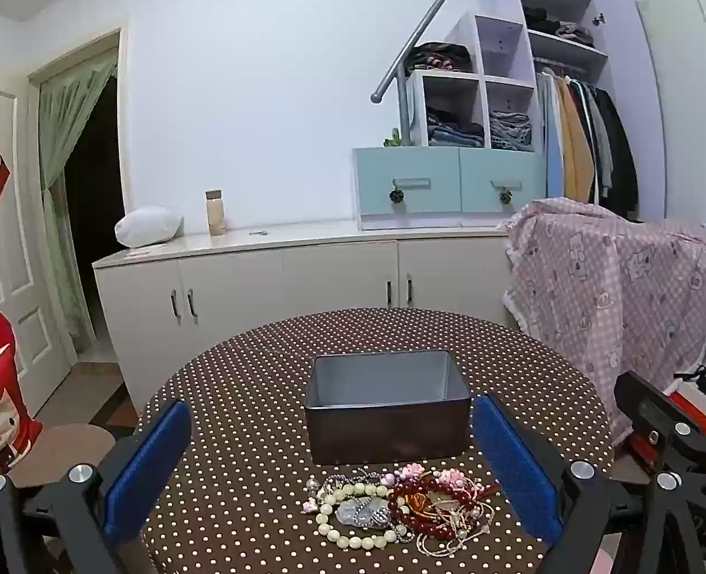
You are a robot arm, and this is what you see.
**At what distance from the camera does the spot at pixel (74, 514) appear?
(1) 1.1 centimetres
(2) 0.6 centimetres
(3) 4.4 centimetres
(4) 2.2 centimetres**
3

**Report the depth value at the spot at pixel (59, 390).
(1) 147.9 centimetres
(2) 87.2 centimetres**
1

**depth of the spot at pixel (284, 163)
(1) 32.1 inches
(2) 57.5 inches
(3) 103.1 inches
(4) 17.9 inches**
2

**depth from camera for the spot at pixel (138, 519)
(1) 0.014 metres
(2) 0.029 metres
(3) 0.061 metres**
3

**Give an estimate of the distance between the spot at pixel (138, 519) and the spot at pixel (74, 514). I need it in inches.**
0.8 inches

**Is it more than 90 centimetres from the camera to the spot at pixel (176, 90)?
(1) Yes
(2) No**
1

